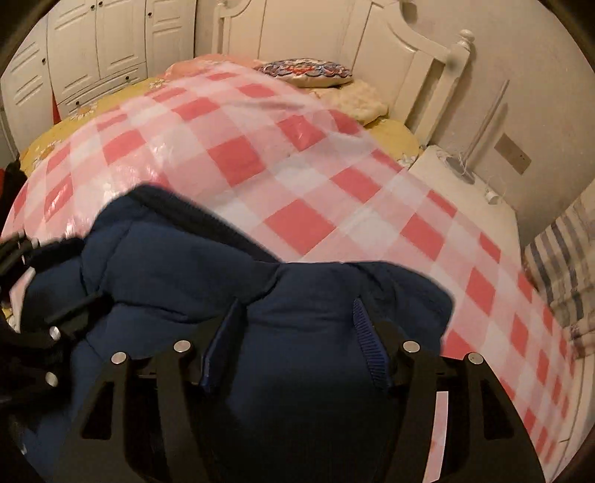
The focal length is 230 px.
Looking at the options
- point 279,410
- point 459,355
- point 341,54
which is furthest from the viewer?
point 341,54

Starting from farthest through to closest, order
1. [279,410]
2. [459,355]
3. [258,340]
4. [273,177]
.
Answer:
[273,177] > [459,355] > [258,340] > [279,410]

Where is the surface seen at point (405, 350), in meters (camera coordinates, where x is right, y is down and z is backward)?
(0.036, 0.035, -0.066)

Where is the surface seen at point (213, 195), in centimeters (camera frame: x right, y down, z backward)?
(-8.8, -5.2, -22.3)

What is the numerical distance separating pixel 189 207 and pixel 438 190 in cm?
67.7

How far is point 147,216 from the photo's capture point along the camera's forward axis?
0.135 m

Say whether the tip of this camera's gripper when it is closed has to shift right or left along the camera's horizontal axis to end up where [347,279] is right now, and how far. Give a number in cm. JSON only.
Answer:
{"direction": "right", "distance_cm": 2.4}

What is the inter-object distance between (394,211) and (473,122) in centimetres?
79.3

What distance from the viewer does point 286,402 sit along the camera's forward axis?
0.248ft

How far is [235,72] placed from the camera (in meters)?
0.333

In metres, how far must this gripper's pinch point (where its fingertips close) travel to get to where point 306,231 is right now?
0.109

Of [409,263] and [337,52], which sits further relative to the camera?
[337,52]

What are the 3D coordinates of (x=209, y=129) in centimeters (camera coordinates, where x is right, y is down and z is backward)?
(-10.7, -13.7, -23.4)

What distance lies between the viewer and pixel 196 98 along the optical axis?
25.6 cm

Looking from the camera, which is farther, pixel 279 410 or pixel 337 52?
pixel 337 52

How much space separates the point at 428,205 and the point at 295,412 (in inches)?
12.02

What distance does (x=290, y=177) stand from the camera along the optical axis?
265 millimetres

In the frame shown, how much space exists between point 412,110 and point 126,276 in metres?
1.039

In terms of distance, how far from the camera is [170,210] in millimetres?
142

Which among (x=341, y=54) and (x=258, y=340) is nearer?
(x=258, y=340)

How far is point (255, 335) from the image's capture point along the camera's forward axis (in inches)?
3.88

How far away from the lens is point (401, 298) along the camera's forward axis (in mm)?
121

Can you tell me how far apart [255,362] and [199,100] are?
32.5 centimetres

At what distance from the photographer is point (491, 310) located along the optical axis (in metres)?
0.207

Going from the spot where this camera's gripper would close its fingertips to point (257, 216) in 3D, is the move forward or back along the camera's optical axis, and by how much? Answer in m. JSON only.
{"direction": "forward", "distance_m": 0.097}

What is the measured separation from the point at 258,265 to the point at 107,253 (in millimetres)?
99

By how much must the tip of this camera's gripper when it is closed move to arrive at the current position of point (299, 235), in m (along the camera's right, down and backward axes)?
(-0.001, -0.046, -0.092)
